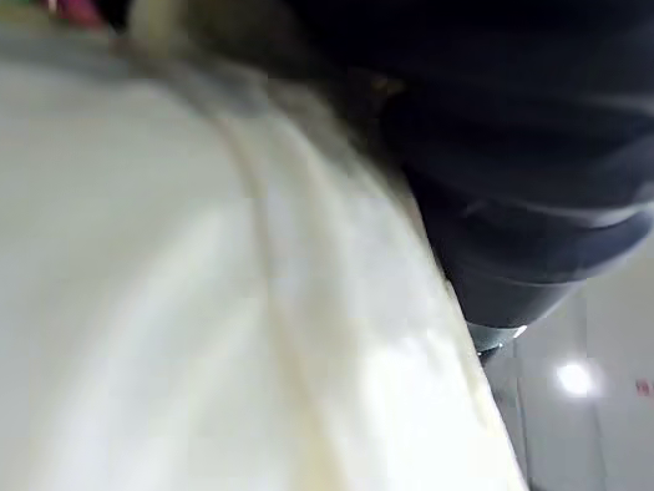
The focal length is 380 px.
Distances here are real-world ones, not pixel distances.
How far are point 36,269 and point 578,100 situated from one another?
0.290 ft

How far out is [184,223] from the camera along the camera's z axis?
0.206 feet

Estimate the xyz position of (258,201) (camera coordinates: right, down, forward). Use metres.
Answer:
(-0.012, -0.008, 0.072)

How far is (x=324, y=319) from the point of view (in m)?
0.064

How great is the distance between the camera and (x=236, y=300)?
0.062m

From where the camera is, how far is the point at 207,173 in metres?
0.069

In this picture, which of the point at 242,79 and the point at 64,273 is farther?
the point at 242,79

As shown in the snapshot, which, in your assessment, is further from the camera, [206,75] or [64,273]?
[206,75]

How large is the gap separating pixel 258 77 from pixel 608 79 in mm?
64

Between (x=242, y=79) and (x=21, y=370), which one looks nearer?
(x=21, y=370)

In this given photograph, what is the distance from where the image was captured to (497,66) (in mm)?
65

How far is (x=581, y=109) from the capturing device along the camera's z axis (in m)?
0.068

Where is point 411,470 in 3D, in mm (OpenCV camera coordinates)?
(14, 38, 60)

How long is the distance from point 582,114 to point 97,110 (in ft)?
0.283

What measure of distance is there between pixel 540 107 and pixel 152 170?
0.069 m

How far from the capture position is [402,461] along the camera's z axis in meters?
0.060

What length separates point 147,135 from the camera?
66 millimetres

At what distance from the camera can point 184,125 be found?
71 millimetres

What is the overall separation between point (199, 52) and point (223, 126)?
35 mm

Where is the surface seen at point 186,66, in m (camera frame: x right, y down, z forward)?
(-0.026, -0.033, 0.075)

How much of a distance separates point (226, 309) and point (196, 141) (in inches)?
1.21
